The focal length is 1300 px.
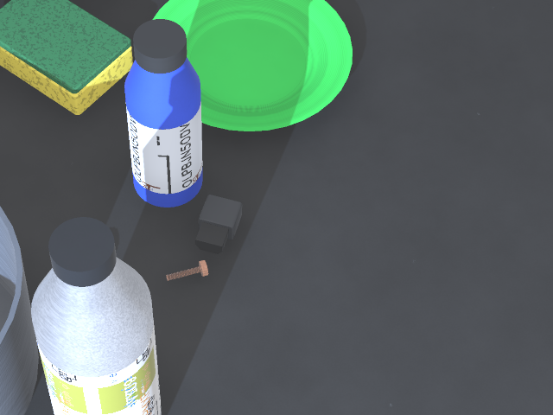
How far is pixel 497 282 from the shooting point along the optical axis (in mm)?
808

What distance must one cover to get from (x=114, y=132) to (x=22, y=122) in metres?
0.062

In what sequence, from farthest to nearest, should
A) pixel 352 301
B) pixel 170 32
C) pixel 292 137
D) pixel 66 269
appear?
pixel 292 137, pixel 352 301, pixel 170 32, pixel 66 269

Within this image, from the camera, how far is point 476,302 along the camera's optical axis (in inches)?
31.46

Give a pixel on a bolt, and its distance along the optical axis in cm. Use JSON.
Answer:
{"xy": [189, 271], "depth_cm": 79.8}

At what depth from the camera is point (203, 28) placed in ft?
2.998

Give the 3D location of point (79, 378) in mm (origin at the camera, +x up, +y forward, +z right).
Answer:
(-84, 641, -97)

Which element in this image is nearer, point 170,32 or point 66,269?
point 66,269

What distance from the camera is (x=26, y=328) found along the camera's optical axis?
0.708 meters

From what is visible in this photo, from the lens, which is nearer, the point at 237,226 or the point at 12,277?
the point at 12,277

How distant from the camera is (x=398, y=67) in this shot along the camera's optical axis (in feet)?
2.973

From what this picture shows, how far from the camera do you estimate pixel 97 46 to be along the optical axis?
870 mm

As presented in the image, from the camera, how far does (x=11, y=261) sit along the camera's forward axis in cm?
73.7

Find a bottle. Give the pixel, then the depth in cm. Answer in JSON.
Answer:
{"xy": [95, 327], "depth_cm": 61.6}

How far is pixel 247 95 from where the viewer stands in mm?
882

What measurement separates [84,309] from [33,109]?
0.975 feet

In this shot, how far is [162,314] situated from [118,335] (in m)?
0.164

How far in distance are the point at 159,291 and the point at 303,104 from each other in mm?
166

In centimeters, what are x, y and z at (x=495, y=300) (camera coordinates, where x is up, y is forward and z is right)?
(-5.7, 80.0, 13.4)
